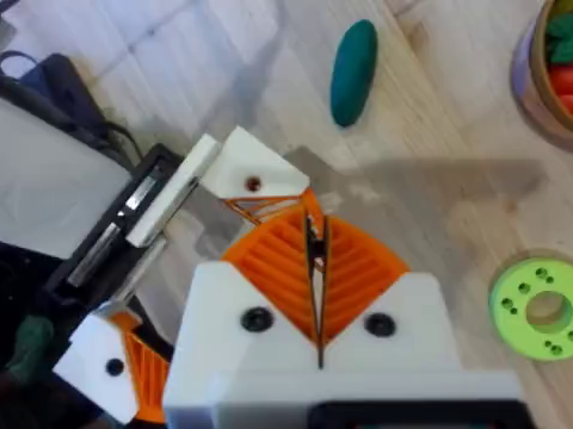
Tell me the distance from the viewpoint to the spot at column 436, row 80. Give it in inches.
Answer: 14.9
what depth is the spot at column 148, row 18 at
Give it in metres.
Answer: 0.427
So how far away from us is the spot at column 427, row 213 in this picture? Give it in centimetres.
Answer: 39.2
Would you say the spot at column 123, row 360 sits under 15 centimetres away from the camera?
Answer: No
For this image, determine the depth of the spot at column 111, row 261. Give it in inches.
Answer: 9.8
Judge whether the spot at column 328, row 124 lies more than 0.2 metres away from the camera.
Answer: Yes
